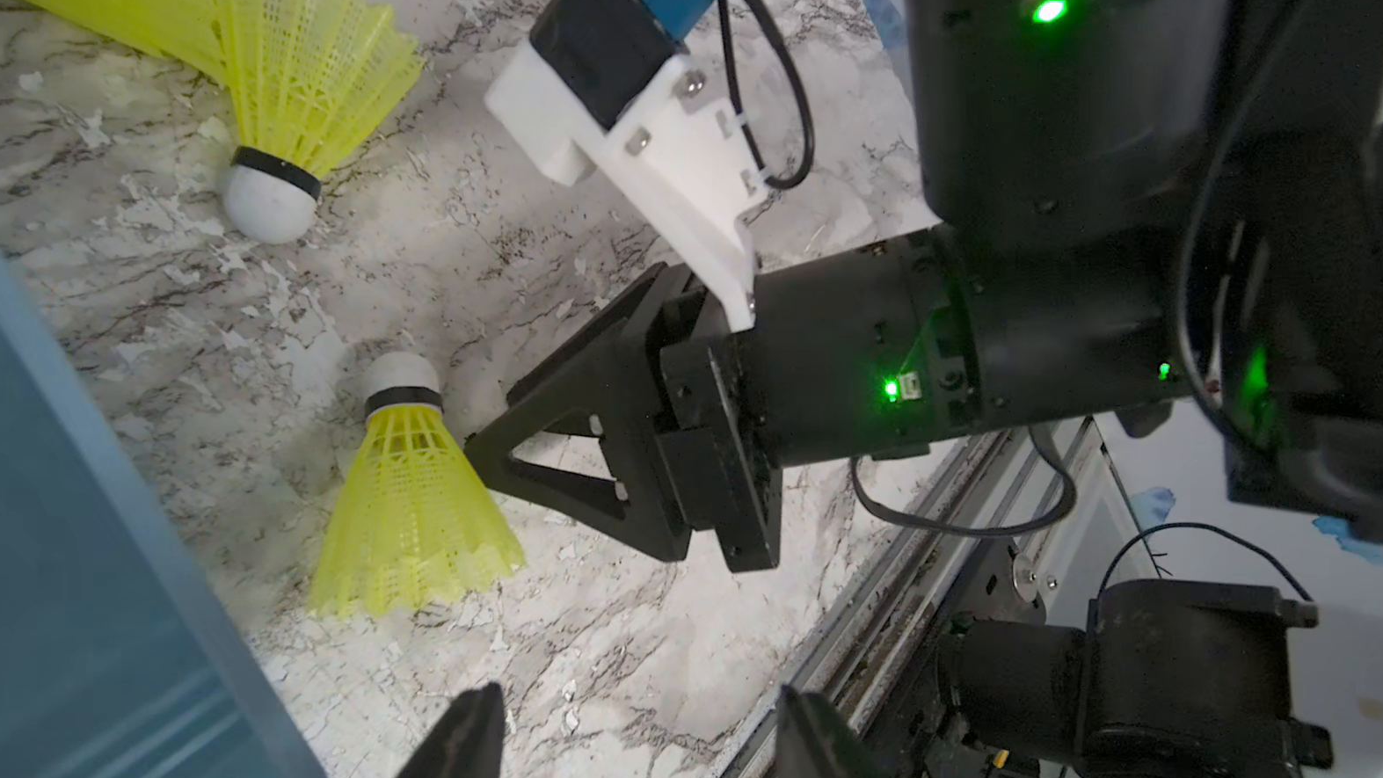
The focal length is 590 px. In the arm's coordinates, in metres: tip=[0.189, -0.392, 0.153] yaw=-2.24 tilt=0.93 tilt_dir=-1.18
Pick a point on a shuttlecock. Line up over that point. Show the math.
Shuttlecock: pixel (419, 541)
Where the gripper would land: (415, 641)
Error right in the picture ≈ -0.012 m
Error up in the picture ≈ 0.030 m
Picture right, in the arm's axes = (cos(yaw), sin(yaw)) = (cos(-2.24), sin(-2.24)) = (-0.620, -0.784)
Picture up, in the arm's axes = (-sin(yaw), cos(yaw)) = (0.784, -0.620)
Move = error right × picture right + error up × picture up = -0.012 × (-0.620, -0.784) + 0.030 × (0.784, -0.620) = (0.031, -0.009) m
Goal = tip + move = (0.189, -0.392) + (0.031, -0.009) = (0.220, -0.401) m
Length of the move = √(0.031² + (-0.009)²) = 0.032 m
Already lined up (within 0.02 m)? 0.032 ≥ 0.02, so no
